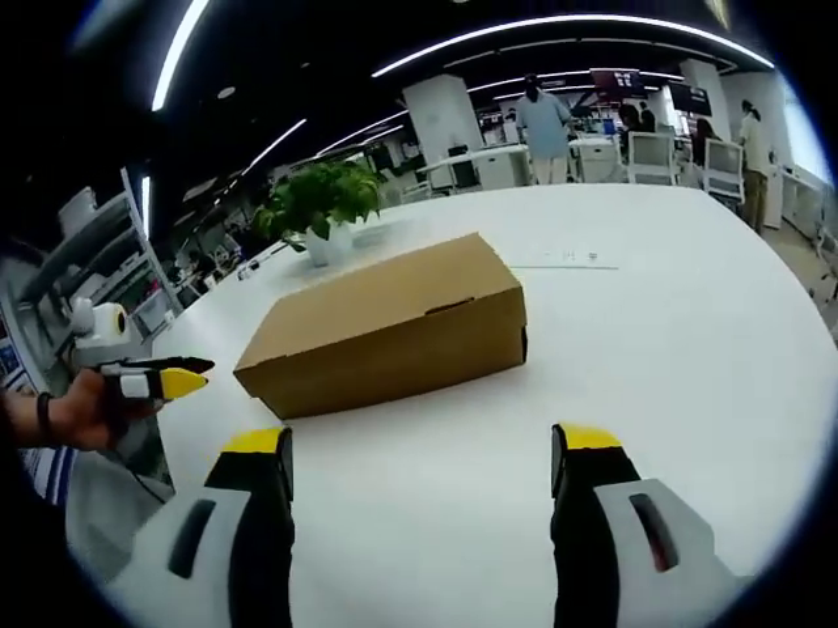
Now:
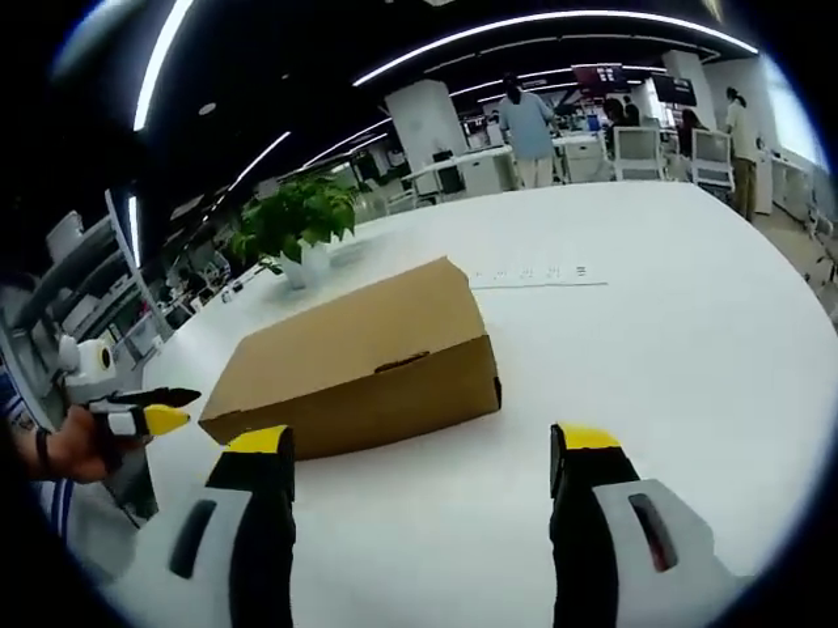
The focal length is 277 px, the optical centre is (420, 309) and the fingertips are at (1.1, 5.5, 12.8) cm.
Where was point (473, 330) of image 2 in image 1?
[507, 284]
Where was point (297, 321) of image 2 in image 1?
[330, 285]
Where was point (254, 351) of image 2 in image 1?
[293, 307]
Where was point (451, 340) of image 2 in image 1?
[489, 291]
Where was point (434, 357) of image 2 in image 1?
[476, 303]
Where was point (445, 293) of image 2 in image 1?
[477, 260]
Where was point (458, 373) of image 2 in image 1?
[494, 321]
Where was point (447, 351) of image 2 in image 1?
[487, 298]
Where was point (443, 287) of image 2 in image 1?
[474, 255]
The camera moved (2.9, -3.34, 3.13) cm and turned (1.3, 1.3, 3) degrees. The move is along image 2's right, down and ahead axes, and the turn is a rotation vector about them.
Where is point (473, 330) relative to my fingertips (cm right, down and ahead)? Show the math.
Same point in image 1: (507, 284)
Lens distortion: small
With the camera's turn undone = (507, 284) rotated by (-1.3, -1.3, -3) degrees = (499, 286)
Parallax in y = 286 - 330 = -44 px
Pixels from centre = 286 - 309 = -23 px
Depth = (focal length * move down - pixels from centre * move ahead) / parallax = (277 * (-3.34) - (-23) * 3.13) / (-44) = (-925.18 - (-71.99)) / (-44) = -853.19 / (-44) = 19.4 cm
Right of the camera = (x - centre x) * depth / focal length = (473 - 420) * 19.4 / 277 = 3.7 cm
Down from the camera = (y - centre y) * depth / focal length = (330 - 309) * 19.4 / 277 = 1.5 cm
Offset = (right, down, depth) - fingertips = (3.7, 1.5, 19.4) - (1.1, 5.5, 12.8) = (2.6, -4.0, 6.6) cm
Between the fingers? no
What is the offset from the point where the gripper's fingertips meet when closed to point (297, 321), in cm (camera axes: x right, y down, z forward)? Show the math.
Same point in image 1: (330, 285)
Lens distortion: too large to triangulate
Depth ≈ 30.6 cm
Right of the camera ≈ -14.5 cm
Down from the camera ≈ 1.4 cm
Offset = (right, down, depth) - fingertips = (-14.5, 1.4, 30.6) - (1.1, 5.5, 12.8) = (-15.6, -4.1, 17.8) cm
Between the fingers? no
